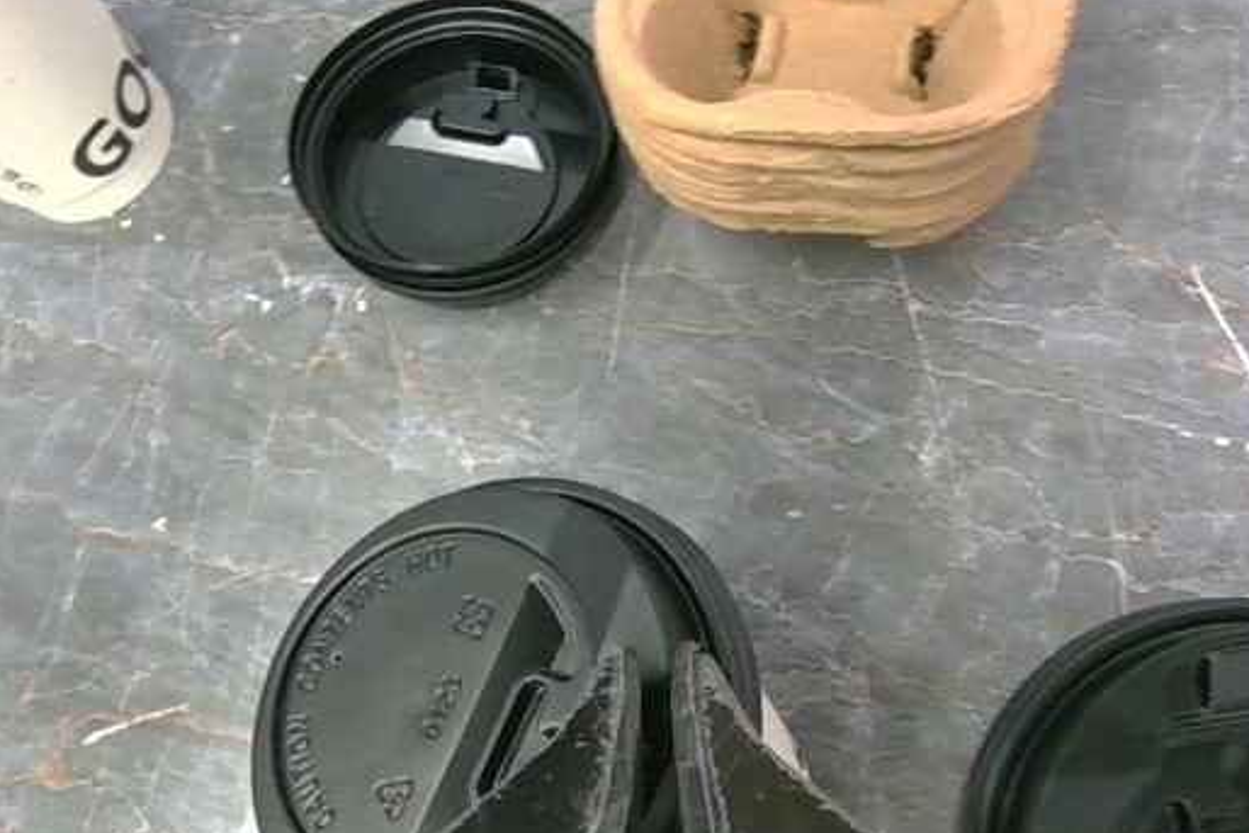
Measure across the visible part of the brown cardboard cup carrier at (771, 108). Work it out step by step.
Real size: about 9.5 cm
Edge pixels: (613, 108), (1046, 108)
Size in the image = 1046 - 613 = 433 px
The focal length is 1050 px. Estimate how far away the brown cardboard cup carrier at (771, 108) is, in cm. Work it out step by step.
Distance = focal length * real size / size in the image = 1050 * 9.5 / 433 = 23.0 cm
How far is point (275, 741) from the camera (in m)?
0.177
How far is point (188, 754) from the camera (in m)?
0.301
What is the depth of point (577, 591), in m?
0.160
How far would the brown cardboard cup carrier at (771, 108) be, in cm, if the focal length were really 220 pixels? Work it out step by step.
Distance = focal length * real size / size in the image = 220 * 9.5 / 433 = 4.8 cm
